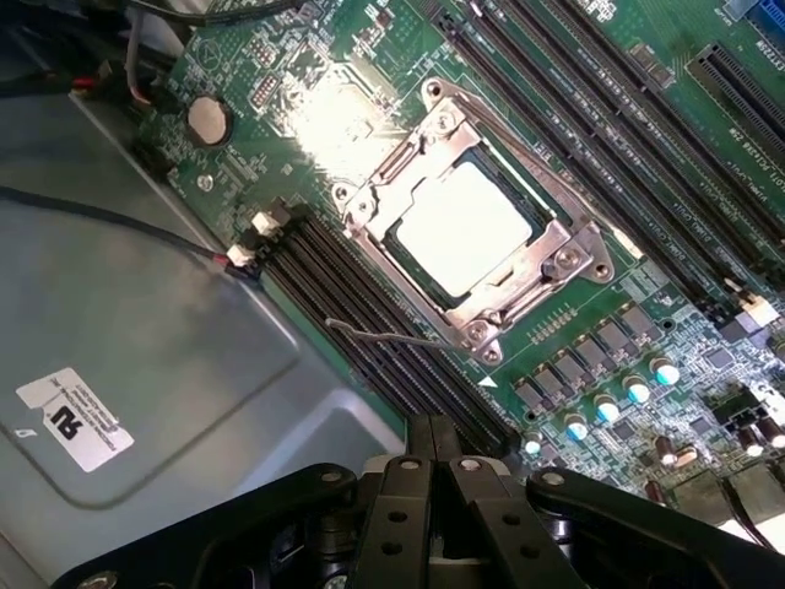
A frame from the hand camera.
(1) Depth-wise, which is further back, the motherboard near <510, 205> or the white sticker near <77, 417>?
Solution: The motherboard.
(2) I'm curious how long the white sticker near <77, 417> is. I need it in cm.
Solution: Around 3.1 cm.
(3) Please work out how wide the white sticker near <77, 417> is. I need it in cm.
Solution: Around 1.5 cm.
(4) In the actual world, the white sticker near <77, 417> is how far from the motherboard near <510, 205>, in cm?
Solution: Around 15.8 cm.
